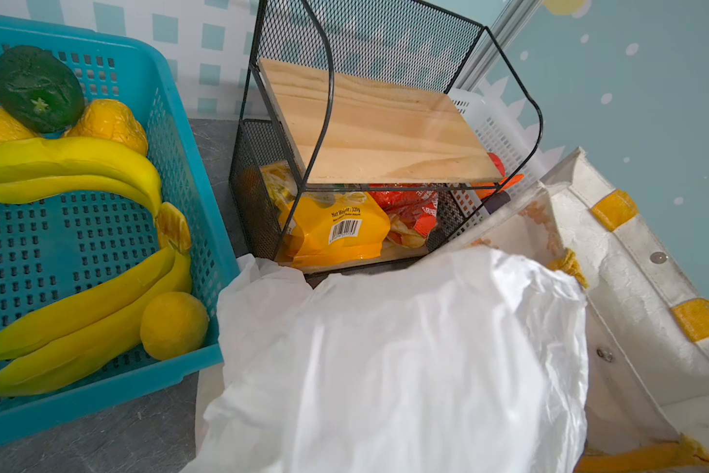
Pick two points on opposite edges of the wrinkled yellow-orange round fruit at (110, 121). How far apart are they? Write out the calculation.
Physical span: about 4.4 cm
Endpoints: (106, 138), (116, 100)
Span in pixels = sqrt((116 - 106)^2 + (138 - 100)^2) = 39 px
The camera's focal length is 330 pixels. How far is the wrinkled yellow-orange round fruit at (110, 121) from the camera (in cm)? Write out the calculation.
Depth = focal length * physical span / span in pixels = 330 * 4.4 / 39 = 37.2 cm
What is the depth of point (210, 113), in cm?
53.6
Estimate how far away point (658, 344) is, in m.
0.379
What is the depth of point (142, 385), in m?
0.218
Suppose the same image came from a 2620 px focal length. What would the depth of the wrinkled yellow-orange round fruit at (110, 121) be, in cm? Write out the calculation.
Depth = focal length * physical span / span in pixels = 2620 * 4.4 / 39 = 295.6 cm
